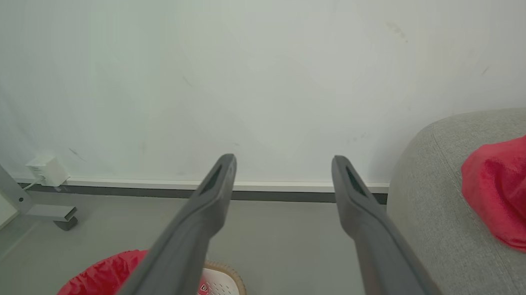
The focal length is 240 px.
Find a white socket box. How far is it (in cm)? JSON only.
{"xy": [45, 170], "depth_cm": 74.0}
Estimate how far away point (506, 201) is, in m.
0.188
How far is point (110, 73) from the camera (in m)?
0.550
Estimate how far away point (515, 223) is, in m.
0.180
